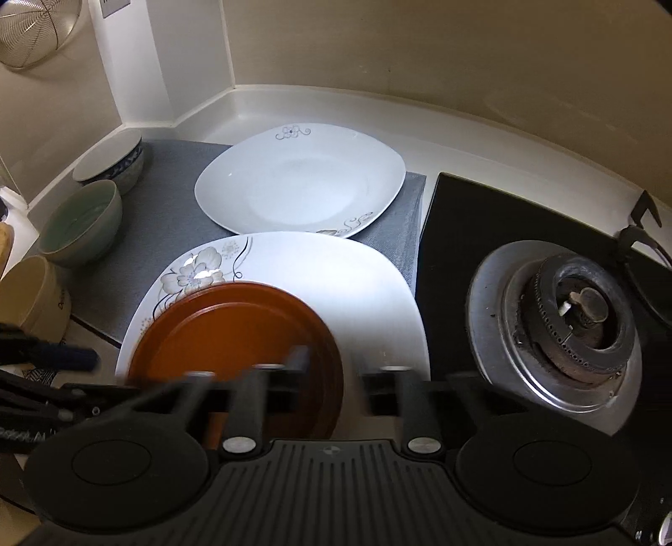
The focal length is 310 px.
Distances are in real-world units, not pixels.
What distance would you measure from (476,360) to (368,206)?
0.166 metres

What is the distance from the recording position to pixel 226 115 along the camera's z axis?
0.436m

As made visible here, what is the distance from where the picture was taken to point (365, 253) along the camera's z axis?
0.690 feet

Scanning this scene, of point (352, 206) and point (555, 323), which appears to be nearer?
point (555, 323)

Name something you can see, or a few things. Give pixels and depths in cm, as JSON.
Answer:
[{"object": "blue-patterned white bowl", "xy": [114, 164], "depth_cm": 29.1}, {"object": "grey mat", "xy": [168, 202], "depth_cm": 31.3}, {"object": "black gas hob", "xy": [504, 219], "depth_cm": 29.8}]

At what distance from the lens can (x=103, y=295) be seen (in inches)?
9.60

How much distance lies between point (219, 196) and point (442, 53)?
0.318 meters

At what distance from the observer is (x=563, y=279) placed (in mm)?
211

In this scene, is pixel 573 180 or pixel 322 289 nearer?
pixel 322 289

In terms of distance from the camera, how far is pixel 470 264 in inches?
10.35

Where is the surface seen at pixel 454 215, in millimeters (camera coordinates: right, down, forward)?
(117, -71, 302)

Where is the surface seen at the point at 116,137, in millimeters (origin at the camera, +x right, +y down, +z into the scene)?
(-328, -217, 340)

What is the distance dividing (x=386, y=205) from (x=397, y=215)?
0.058ft

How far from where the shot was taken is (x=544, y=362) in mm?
193

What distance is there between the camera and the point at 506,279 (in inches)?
9.72

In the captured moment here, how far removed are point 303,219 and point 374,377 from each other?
8.61 inches

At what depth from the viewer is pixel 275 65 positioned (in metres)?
0.387
